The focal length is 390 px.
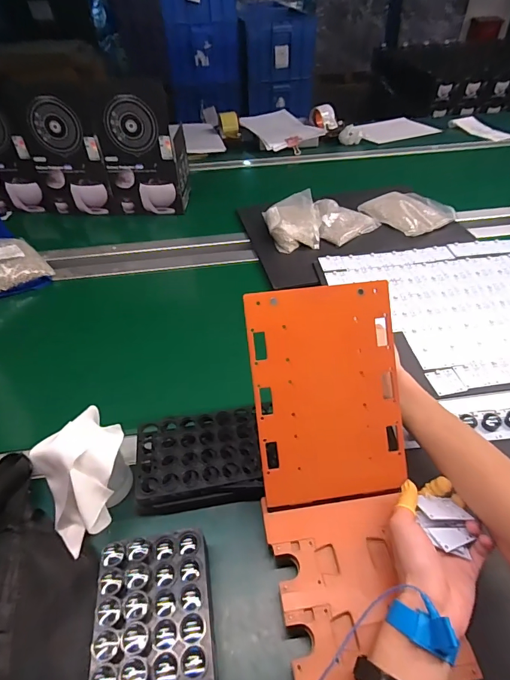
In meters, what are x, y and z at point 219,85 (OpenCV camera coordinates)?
(-0.196, -1.409, 2.144)

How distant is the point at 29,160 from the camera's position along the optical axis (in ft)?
3.049

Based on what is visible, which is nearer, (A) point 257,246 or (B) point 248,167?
(A) point 257,246

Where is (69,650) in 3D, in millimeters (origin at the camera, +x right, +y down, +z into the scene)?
(-178, 298, 378)

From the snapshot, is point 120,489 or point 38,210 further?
point 38,210

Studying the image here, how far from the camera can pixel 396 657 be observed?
11.95 inches

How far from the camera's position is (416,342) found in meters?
0.650

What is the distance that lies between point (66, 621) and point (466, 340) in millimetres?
656

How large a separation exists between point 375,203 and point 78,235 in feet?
2.562

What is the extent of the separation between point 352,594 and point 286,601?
65mm

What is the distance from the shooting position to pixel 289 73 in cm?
216.2

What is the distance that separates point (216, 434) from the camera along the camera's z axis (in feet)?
1.629

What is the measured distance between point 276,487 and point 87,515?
0.198m

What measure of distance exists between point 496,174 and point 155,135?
115.4 cm

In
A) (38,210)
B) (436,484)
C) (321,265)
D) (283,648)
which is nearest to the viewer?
(283,648)

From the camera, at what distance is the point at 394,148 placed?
1.298m

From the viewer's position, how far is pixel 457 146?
52.11 inches

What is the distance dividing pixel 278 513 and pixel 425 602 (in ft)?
0.544

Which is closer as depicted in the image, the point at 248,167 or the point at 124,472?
the point at 124,472

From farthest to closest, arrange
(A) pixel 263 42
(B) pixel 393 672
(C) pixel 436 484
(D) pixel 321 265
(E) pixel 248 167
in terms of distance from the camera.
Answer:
1. (A) pixel 263 42
2. (E) pixel 248 167
3. (D) pixel 321 265
4. (C) pixel 436 484
5. (B) pixel 393 672

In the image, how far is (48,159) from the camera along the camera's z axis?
36.18 inches

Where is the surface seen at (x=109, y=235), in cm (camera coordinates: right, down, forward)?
(-39.0, -28.0, 104.8)

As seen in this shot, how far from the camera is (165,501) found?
1.514 feet
